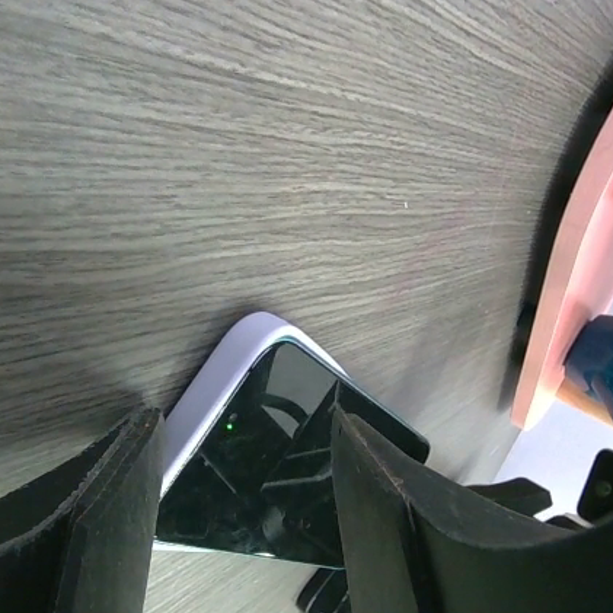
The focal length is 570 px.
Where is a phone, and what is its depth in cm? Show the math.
Pixel: (248, 488)
Opposite edges: (207, 548), (344, 373)
Size in the image = sqrt((344 - 207)^2 + (548 - 373)^2) = 222 px
Actual size ≈ 7.1 cm
Distance from the camera = focal length * actual size / size in the image = 570 * 7.1 / 222 = 18.2 cm
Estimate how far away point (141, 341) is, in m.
0.137
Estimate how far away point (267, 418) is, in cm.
16.8
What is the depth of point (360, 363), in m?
0.242
